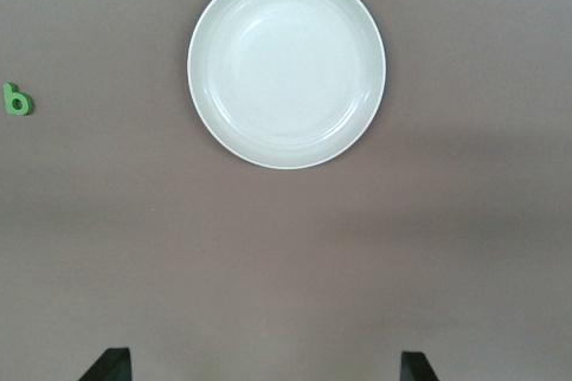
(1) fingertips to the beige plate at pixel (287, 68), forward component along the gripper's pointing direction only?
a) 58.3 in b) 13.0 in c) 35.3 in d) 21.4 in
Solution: b) 13.0 in
